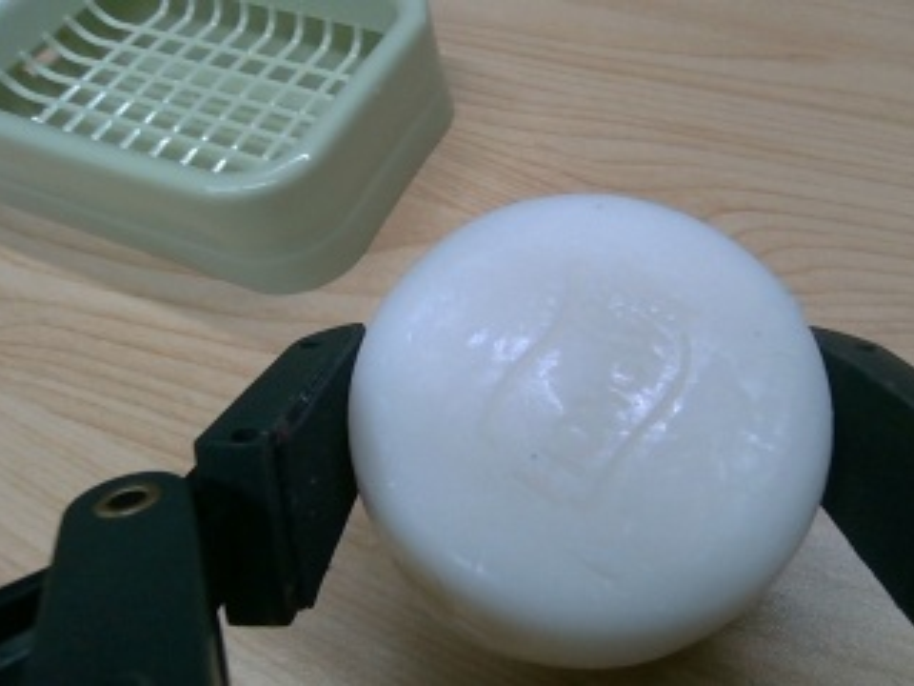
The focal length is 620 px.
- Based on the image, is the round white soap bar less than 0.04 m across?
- no
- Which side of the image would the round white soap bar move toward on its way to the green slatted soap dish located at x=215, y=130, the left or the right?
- left
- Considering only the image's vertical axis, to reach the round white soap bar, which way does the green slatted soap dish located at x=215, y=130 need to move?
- down
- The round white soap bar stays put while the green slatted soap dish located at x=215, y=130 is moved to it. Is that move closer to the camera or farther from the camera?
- closer
